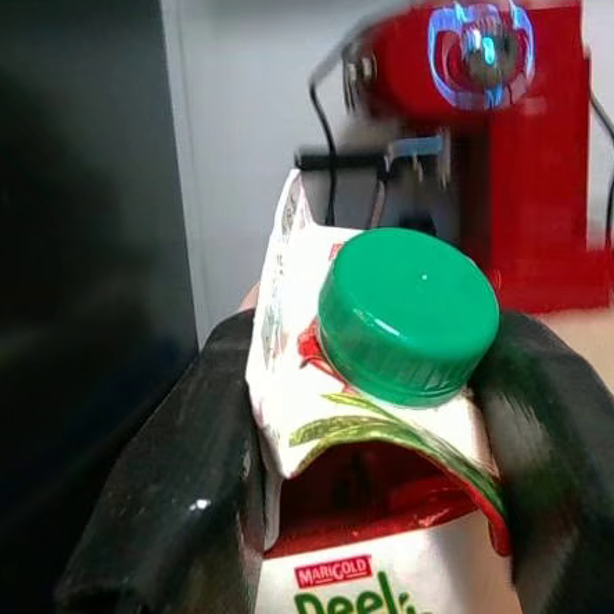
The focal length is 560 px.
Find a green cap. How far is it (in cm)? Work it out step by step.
Position in the image: (408, 315)
Edge pixels: (327, 272), (480, 360)
Size in the image = √((480 - 327)² + (360 - 272)²) = 177 px
Physical size ≈ 2.4 cm
Distance = focal length × physical size / size in the image = 560 × 2.4 / 177 = 7.6 cm
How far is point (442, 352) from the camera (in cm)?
7.3
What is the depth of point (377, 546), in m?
0.077
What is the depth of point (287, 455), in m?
0.069
